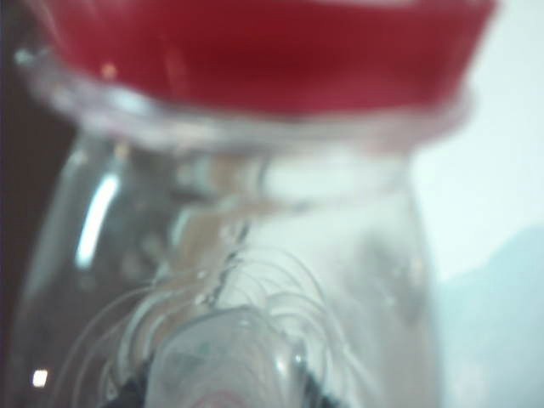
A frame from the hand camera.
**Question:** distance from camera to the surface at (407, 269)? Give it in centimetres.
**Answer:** 21.1 centimetres

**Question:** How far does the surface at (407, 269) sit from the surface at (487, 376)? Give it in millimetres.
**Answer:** 61 millimetres

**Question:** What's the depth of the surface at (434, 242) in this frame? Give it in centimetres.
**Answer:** 20.7 centimetres

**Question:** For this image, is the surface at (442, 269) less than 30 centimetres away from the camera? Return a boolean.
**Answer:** true

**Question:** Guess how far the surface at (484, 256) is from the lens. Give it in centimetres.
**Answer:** 18.5 centimetres

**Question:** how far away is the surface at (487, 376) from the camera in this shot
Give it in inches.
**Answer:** 6.8 inches

